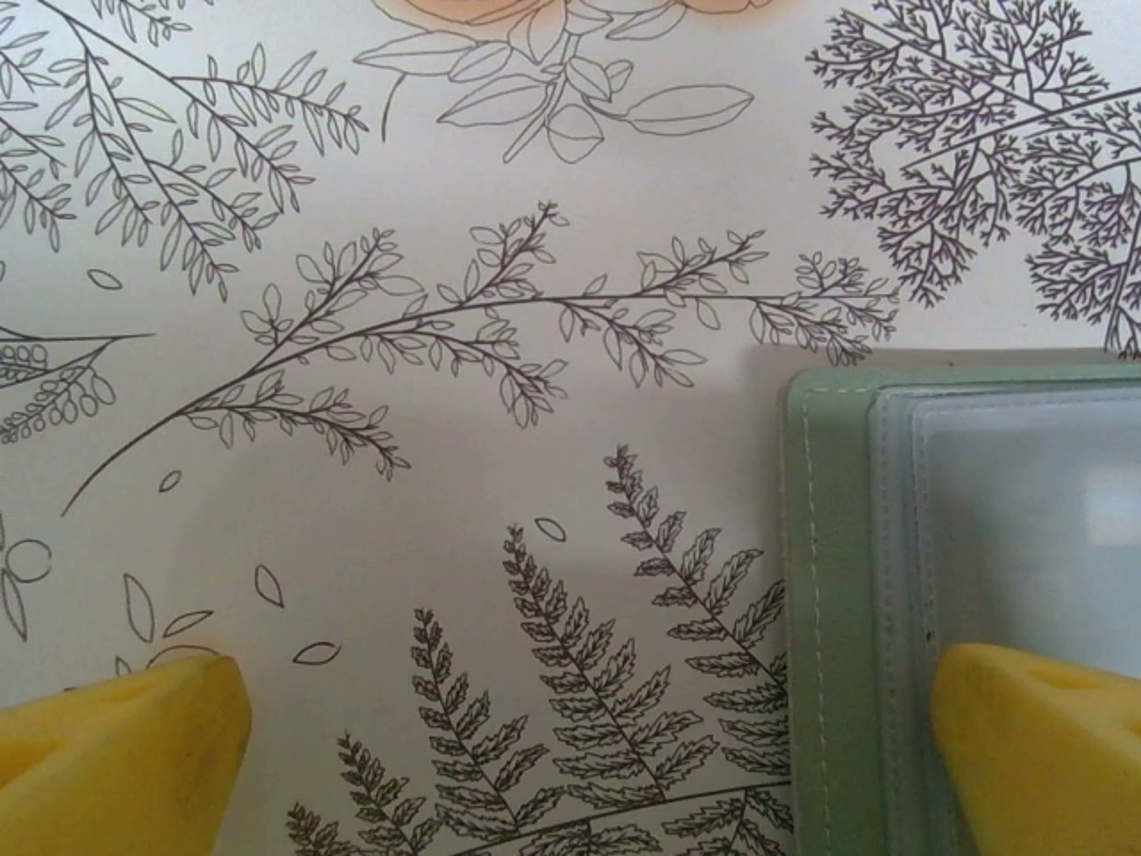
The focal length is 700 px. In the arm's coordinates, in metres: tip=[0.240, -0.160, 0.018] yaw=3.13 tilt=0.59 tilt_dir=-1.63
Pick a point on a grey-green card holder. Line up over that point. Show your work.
Grey-green card holder: pixel (833, 589)
Going straight down, the gripper lands at: (587, 670)
Gap right in the image ≈ 0.034 m
Gap up in the image ≈ 0.011 m
Image right, in the arm's axes = (cos(yaw), sin(yaw)) = (cos(3.13), sin(3.13)) = (-1.000, 0.012)
Image up, in the arm's axes = (-sin(yaw), cos(yaw)) = (-0.012, -1.000)
Move = gap right × image right + gap up × image up = 0.034 × (-1.000, 0.012) + 0.011 × (-0.012, -1.000) = (-0.034, -0.011) m
Goal = tip + move = (0.240, -0.160) + (-0.034, -0.011) = (0.206, -0.171) m
Distance to move = √((-0.034)² + (-0.011)²) = 0.036 m
Lined up before the move (within 0.02 m)? 0.036 ≥ 0.02, so no
